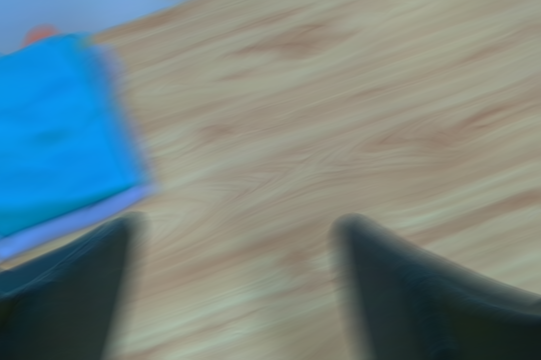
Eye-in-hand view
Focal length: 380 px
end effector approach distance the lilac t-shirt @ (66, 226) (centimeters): 14.2
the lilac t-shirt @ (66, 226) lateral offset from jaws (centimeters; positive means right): -19.0
